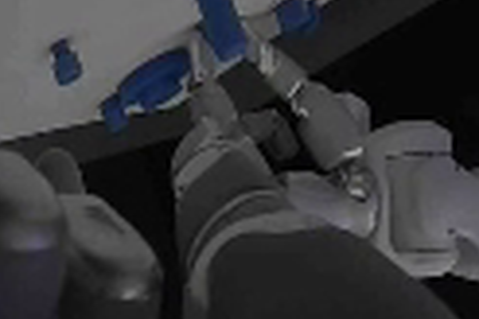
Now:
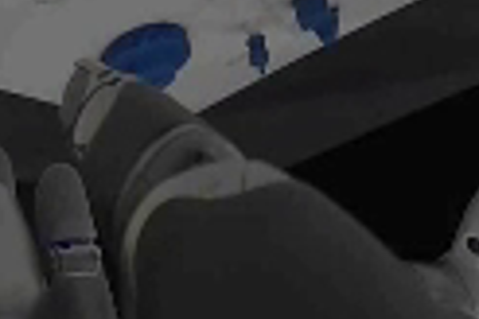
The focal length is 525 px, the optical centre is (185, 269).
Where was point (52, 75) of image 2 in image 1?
[80, 111]
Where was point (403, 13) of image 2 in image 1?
out of view
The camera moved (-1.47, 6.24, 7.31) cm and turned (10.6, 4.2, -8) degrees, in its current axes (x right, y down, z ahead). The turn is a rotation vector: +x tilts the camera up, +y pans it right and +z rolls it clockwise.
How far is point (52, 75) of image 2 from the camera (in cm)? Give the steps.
Same point in image 1: (80, 111)
Lens distortion: too large to triangulate
Depth ≈ 31.8 cm
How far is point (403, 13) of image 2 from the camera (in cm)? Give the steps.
Same point in image 1: out of view, so can't triangulate
Depth ≈ 39.8 cm
